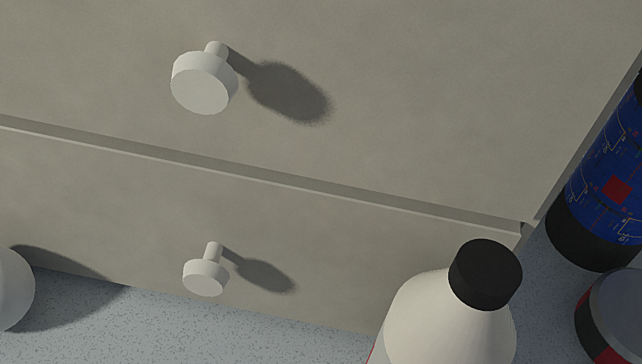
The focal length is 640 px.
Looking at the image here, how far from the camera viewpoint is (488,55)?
0.257 m

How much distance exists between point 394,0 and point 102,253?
0.269 metres

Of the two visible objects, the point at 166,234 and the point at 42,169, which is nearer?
the point at 42,169

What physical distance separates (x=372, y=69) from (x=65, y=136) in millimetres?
173

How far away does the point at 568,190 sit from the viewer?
505 mm

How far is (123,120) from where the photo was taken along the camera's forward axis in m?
0.319

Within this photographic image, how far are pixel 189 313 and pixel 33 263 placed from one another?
11.2cm

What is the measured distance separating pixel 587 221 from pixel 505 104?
0.834ft

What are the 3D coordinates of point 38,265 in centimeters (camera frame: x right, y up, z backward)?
(-19.5, -5.7, -44.2)

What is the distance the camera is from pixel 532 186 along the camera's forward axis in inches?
12.17

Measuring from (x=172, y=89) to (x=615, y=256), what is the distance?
15.20 inches

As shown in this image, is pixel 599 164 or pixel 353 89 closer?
pixel 353 89

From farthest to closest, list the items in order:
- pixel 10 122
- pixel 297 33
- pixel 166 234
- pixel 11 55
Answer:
pixel 166 234, pixel 10 122, pixel 11 55, pixel 297 33

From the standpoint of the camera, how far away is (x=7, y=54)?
298 millimetres

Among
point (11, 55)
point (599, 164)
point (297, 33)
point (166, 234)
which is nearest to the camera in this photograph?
point (297, 33)

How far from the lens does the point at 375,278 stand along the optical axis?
0.390 metres

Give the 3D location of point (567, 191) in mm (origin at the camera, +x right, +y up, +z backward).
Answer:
(195, -7, -506)

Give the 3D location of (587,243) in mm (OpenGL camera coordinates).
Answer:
(207, -48, -498)

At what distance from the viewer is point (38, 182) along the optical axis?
36.9 cm

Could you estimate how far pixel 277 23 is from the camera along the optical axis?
261 millimetres

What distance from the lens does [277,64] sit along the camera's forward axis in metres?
0.277

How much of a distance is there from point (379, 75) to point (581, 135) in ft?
0.304

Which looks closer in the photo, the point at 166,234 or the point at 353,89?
the point at 353,89
